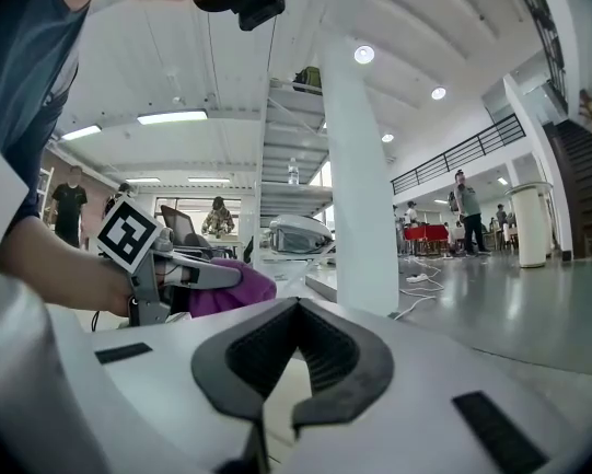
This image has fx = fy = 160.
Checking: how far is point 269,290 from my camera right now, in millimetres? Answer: 262 millimetres
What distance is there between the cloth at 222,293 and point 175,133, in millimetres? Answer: 3960 millimetres
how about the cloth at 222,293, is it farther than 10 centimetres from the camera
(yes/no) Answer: yes
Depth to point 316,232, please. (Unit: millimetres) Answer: 973 millimetres
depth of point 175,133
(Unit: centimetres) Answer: 256.9 centimetres
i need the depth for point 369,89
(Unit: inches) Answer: 141.9 inches
